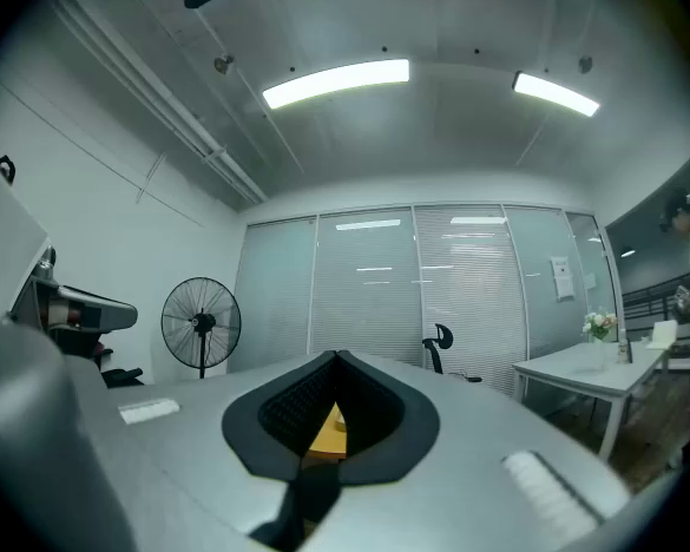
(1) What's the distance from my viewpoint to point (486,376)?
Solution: about 1.24 meters
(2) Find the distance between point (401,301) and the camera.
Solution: about 1.58 meters
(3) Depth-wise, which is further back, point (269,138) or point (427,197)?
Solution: point (269,138)
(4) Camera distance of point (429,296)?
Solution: about 1.53 meters
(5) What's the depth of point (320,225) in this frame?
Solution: about 1.96 meters
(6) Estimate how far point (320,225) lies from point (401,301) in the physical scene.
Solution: about 1.19 meters
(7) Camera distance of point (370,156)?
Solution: about 2.04 meters
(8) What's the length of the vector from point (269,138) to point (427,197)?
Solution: about 2.30 meters
